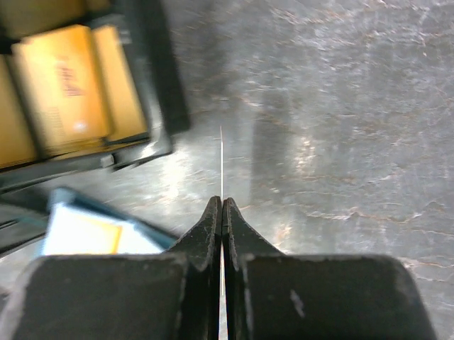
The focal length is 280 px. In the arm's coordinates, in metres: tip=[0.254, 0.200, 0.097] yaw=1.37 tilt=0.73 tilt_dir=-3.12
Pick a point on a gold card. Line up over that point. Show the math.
Gold card: pixel (128, 120)
Going straight down, the gripper lands at: (242, 174)
Error right in the picture: about -0.094 m
Error up in the picture: about 0.045 m
Picture right, in the arm's axes = (cos(yaw), sin(yaw)) = (cos(1.37), sin(1.37)) = (0.199, 0.980)
Picture up, in the arm's axes = (-sin(yaw), cos(yaw)) = (-0.980, 0.199)
Move = error right * picture right + error up * picture up = -0.094 * (0.199, 0.980) + 0.045 * (-0.980, 0.199) = (-0.063, -0.083) m
Goal = tip + move = (0.254, 0.200) + (-0.063, -0.083) = (0.191, 0.117) m
Distance to move = sqrt((-0.063)^2 + (-0.083)^2) = 0.104 m
Lined up before the move (within 0.02 m)? 0.104 >= 0.02, so no
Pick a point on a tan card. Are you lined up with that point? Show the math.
Tan card: pixel (59, 71)
Going straight down, the gripper lands at: (242, 174)
Error right in the picture: about -0.146 m
Error up in the picture: about 0.086 m
Picture right, in the arm's axes = (cos(yaw), sin(yaw)) = (cos(1.37), sin(1.37)) = (0.199, 0.980)
Picture up, in the arm's axes = (-sin(yaw), cos(yaw)) = (-0.980, 0.199)
Move = error right * picture right + error up * picture up = -0.146 * (0.199, 0.980) + 0.086 * (-0.980, 0.199) = (-0.113, -0.126) m
Goal = tip + move = (0.254, 0.200) + (-0.113, -0.126) = (0.141, 0.074) m
Distance to move = sqrt((-0.113)^2 + (-0.126)^2) = 0.169 m
Lined up (within 0.02 m)? 0.169 >= 0.02, so no
